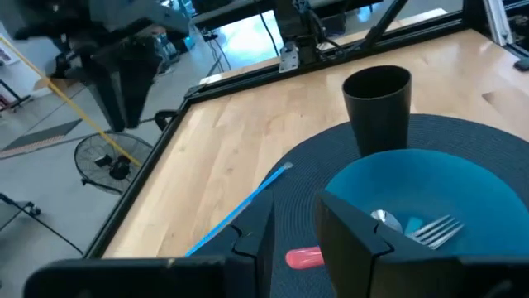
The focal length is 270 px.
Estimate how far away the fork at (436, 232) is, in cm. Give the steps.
Real size ≈ 2.2 cm
Edge pixels: (431, 223), (442, 243)
Size in the image = √((442 - 431)² + (243 - 223)²) = 23 px
Depth = focal length × real size / size in the image = 270 × 2.2 / 23 = 25.8 cm
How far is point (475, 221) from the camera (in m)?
0.249
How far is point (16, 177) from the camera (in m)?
3.175
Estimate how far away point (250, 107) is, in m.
0.650
